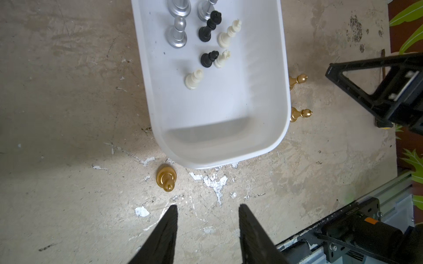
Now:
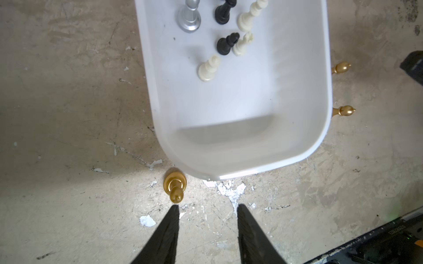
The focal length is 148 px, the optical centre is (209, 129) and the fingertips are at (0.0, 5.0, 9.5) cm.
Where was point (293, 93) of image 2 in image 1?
[263, 99]
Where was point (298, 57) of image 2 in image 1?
[266, 70]
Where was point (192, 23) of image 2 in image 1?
[180, 41]
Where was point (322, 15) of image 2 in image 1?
[281, 38]
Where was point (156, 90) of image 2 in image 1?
[153, 98]
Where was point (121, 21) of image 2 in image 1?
[118, 38]
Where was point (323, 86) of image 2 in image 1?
[283, 93]
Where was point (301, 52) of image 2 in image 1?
[267, 66]
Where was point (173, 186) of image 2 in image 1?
[165, 179]
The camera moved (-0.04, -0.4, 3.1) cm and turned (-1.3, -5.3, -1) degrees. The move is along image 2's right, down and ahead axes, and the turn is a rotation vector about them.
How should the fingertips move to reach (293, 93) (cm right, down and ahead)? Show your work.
Same point in image 1: (263, 99)
Lens distortion: small
Without the rotation = (263, 99) rotated by (1.3, 5.3, 1) degrees = (280, 95)
Disparity in x = 280 - 293 = -13 px
Pixels from centre = 280 - 209 = 71 px
Depth = (focal length · move right - pixels from centre · move ahead) / disparity = (148 · (-0.04) - 71 · 3.1) / (-13) = (-5.92 - 220.1) / (-13) = -226.02 / (-13) = 17.4 cm
Right of the camera ≈ 9.8 cm
Down from the camera ≈ -4.0 cm
Offset = (right, down, depth) - fingertips = (9.8, -4.0, 17.4) - (0.0, 5.0, 9.5) = (9.8, -9.0, 7.9) cm
Between the fingers? no
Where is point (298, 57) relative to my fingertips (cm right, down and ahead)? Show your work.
Same point in image 1: (266, 70)
Lens distortion: small
Without the rotation = (266, 70) rotated by (1.3, 5.3, 1) degrees = (284, 65)
Disparity in x = 284 - 298 = -14 px
Pixels from centre = 284 - 209 = 75 px
Depth = (focal length · move right - pixels from centre · move ahead) / disparity = (148 · (-0.04) - 75 · 3.1) / (-14) = (-5.92 - 232.5) / (-14) = -238.42 / (-14) = 17.0 cm
Right of the camera ≈ 10.2 cm
Down from the camera ≈ -7.8 cm
Offset = (right, down, depth) - fingertips = (10.2, -7.8, 17.0) - (0.0, 5.0, 9.5) = (10.2, -12.8, 7.5) cm
Between the fingers? no
